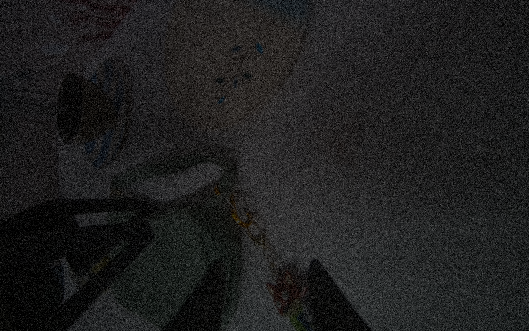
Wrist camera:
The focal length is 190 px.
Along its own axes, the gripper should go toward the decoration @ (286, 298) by 1.7cm right and 7.9cm down.
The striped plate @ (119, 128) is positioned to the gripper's left.
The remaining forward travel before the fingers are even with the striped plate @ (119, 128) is 27.1cm.
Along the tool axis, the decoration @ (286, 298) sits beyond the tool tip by 3.1cm.
